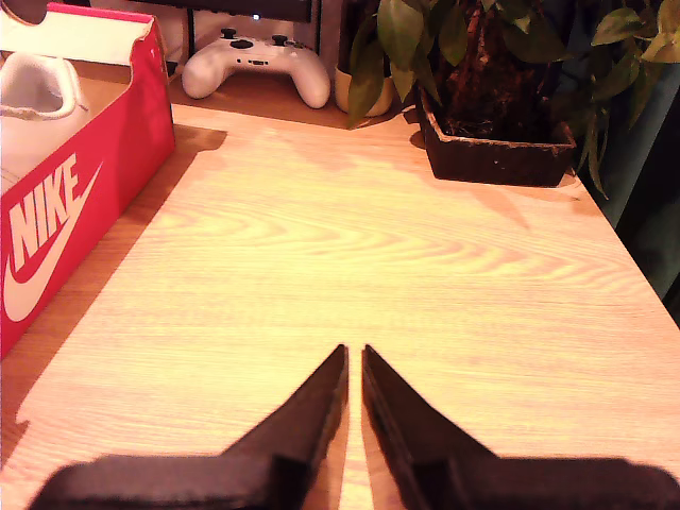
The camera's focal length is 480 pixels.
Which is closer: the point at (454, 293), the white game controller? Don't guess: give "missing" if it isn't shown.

The point at (454, 293) is closest.

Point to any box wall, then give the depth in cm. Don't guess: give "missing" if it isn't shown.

(117, 133), 33.1 cm

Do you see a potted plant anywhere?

Yes

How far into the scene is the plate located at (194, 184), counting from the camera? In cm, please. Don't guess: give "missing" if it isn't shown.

missing

